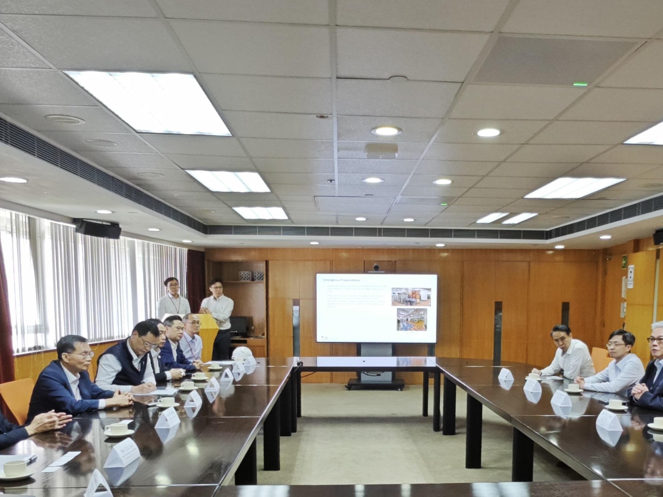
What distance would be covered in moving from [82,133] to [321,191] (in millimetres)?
2268

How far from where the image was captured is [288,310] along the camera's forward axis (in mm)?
9118

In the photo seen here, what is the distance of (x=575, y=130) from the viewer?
9.10 ft

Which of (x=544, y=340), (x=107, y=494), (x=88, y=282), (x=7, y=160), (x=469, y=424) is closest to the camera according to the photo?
(x=107, y=494)

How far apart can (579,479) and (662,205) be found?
9.04ft

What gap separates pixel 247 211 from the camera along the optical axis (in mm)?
6303

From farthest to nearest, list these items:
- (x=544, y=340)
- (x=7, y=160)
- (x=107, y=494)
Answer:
(x=544, y=340)
(x=7, y=160)
(x=107, y=494)

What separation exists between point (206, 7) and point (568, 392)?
370cm

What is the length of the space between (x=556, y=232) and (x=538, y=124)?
17.5 feet

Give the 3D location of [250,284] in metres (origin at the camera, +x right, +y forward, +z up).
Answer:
(-1.50, 9.57, -0.67)

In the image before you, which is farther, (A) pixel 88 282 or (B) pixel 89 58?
(A) pixel 88 282

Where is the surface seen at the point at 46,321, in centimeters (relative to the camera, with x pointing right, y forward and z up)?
(-304, 566, -78)

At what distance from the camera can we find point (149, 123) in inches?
116

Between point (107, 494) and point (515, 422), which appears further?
point (515, 422)

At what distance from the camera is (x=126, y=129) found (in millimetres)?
3057

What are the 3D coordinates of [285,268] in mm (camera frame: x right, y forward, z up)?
(-813, 9162, -359)

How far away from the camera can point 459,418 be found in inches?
247

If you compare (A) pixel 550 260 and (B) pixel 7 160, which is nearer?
(B) pixel 7 160

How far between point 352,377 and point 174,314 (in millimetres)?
3289

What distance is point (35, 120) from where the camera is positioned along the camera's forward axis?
2.91 m

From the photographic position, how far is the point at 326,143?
3234mm

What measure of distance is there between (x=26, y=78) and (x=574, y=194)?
14.6 ft

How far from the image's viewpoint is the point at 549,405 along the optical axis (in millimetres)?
3434
